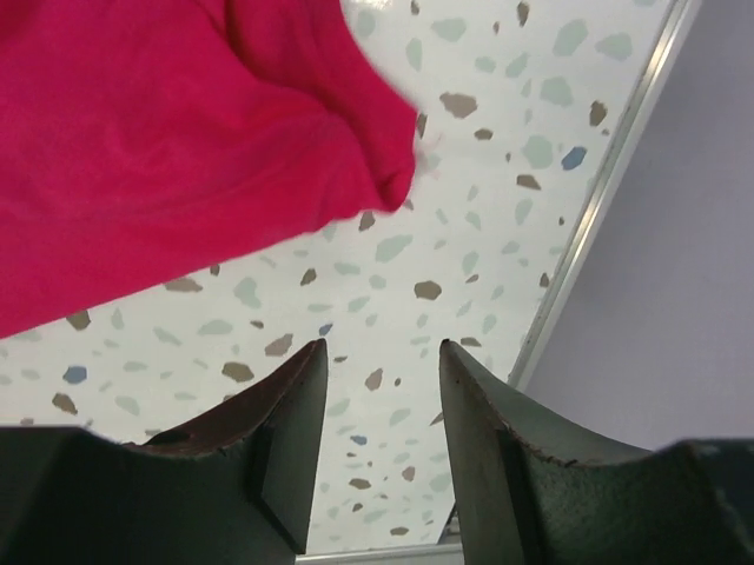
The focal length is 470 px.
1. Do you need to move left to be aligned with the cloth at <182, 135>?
yes
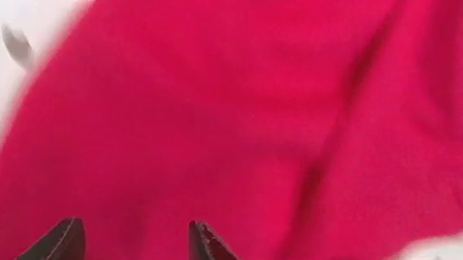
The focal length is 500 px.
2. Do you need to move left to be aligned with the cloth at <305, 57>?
no
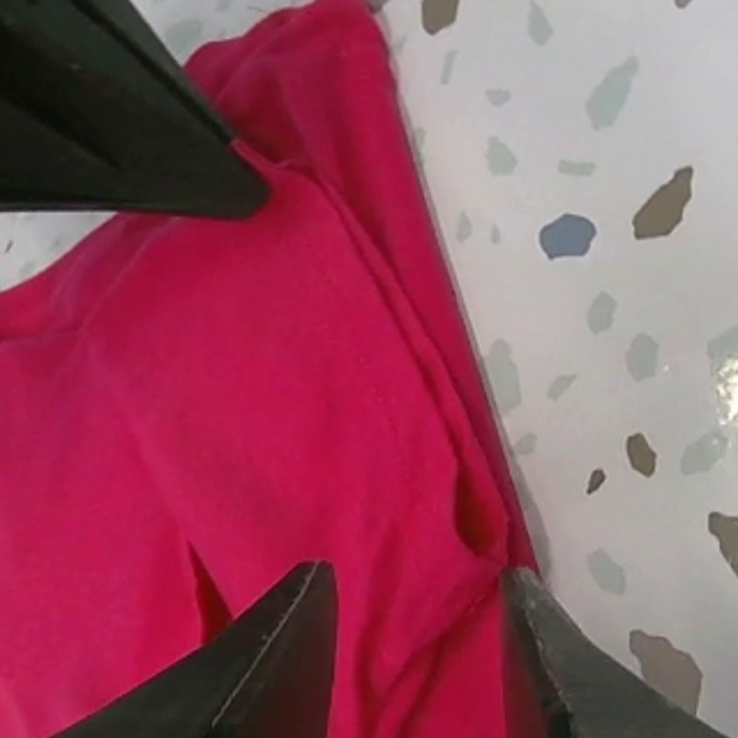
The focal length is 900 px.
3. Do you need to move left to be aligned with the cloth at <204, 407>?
yes
